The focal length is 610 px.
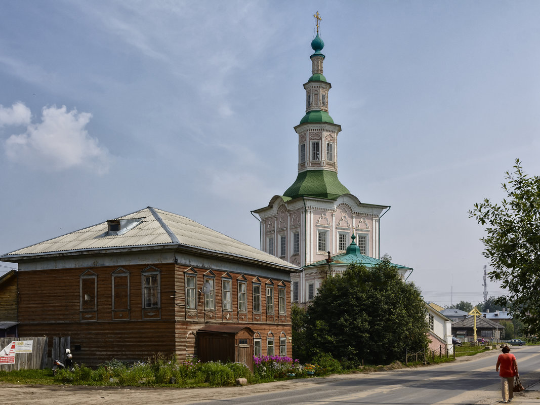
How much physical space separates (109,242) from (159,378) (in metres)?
7.52

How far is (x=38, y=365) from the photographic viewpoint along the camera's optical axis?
26.5 m

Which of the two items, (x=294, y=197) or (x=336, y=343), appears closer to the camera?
(x=336, y=343)

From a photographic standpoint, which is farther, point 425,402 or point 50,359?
point 50,359

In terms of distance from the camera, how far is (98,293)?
2708cm

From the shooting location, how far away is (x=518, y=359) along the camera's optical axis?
1943 inches

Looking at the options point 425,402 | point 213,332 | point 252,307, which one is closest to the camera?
point 425,402

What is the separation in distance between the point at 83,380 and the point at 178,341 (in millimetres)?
4231

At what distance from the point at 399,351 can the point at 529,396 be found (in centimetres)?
1870

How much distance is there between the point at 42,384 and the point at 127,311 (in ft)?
16.1

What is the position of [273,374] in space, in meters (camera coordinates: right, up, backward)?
(0.13, -7.58, -26.77)

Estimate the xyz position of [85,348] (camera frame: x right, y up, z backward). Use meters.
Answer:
(-8.12, -6.40, -26.86)

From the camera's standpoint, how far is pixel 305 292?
56241mm

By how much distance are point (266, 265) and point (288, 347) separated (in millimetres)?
5467

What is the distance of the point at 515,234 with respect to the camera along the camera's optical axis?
14980mm

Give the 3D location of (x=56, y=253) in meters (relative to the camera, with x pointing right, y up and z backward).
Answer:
(-9.64, -2.30, -27.65)

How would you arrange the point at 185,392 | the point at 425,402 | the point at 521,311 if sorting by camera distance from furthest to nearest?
the point at 185,392, the point at 425,402, the point at 521,311

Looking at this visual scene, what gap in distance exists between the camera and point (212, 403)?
54.8ft

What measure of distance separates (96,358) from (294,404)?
13.1 metres

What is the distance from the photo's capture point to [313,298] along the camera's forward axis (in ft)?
180

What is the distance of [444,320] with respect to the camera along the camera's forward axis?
191ft

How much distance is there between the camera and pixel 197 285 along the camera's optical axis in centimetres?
2738

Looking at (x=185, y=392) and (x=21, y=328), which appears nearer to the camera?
(x=185, y=392)
